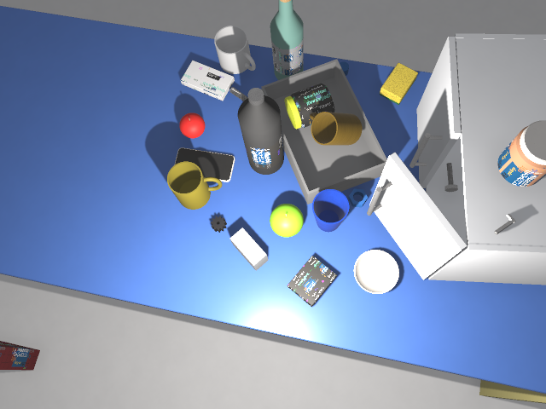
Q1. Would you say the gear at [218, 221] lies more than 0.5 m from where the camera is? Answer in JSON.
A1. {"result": true}

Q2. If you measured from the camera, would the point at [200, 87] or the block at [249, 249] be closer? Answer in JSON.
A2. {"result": "block at [249, 249]"}

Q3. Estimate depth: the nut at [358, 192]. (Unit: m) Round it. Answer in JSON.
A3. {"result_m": 1.2}

